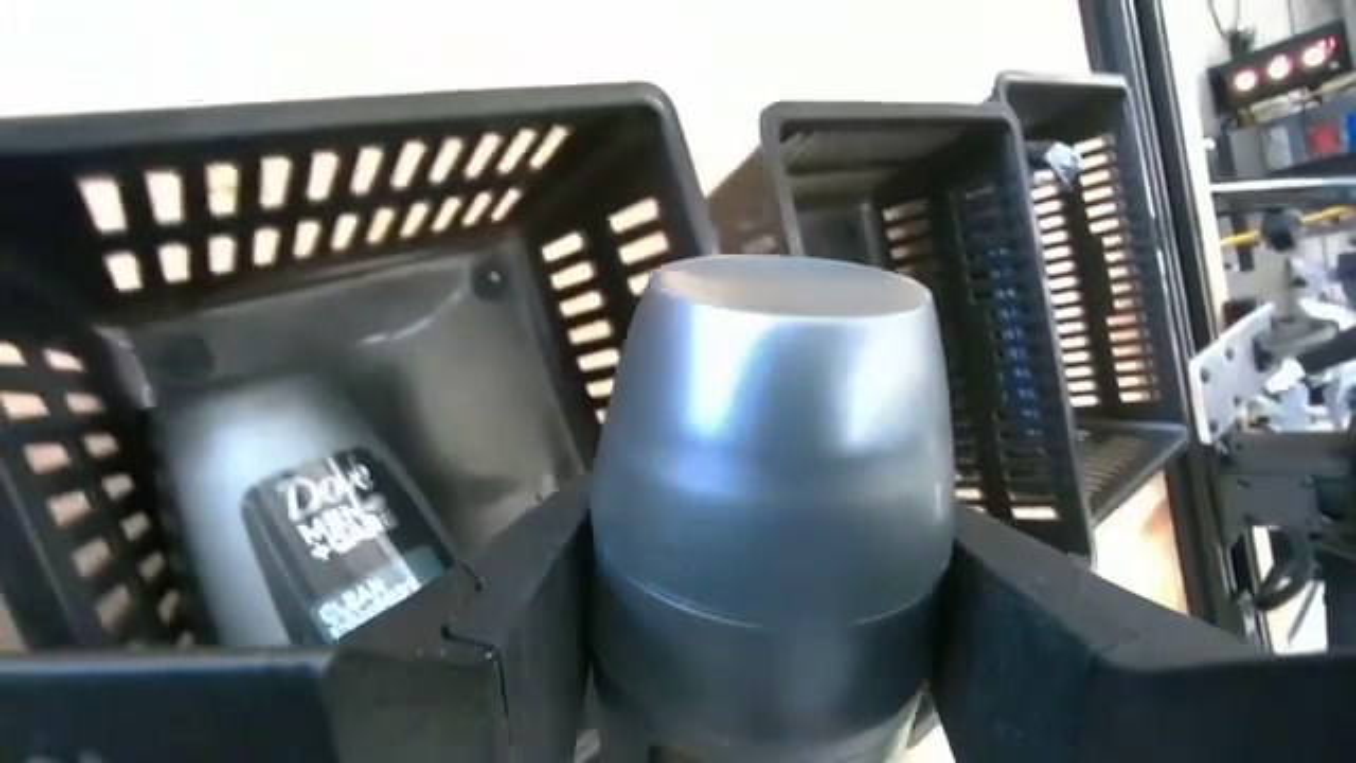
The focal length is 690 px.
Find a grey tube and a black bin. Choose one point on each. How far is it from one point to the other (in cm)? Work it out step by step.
Grey tube: at (768, 477), depth ~ 6.7 cm
Black bin: at (382, 234), depth ~ 13.7 cm
Difference across the image ~ 7.9 cm
Depth difference = 13.7 - 6.7 = 7.0 cm
Total distance = sqrt(difference across the image**2 + depth difference**2) = sqrt(7.9**2 + 7.0**2) = 10.6 cm
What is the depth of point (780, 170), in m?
0.150
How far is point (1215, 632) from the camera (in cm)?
6.2
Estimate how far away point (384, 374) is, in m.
0.146
